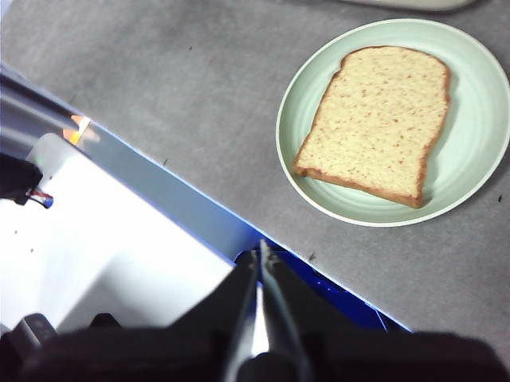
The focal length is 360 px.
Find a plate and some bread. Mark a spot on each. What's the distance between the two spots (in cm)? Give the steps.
Plate: at (477, 150), depth: about 29.5 cm
Bread: at (378, 119), depth: about 32.1 cm
Gap in the image plane: about 7.9 cm
Depth gap = 32.1 - 29.5 = 2.6 cm
Distance = sqrt(gap in the image plane^2 + depth gap^2) = sqrt(7.9^2 + 2.6^2) = 8.3 cm
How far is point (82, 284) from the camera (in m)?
0.439
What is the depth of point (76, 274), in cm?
44.6
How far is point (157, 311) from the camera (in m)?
0.388
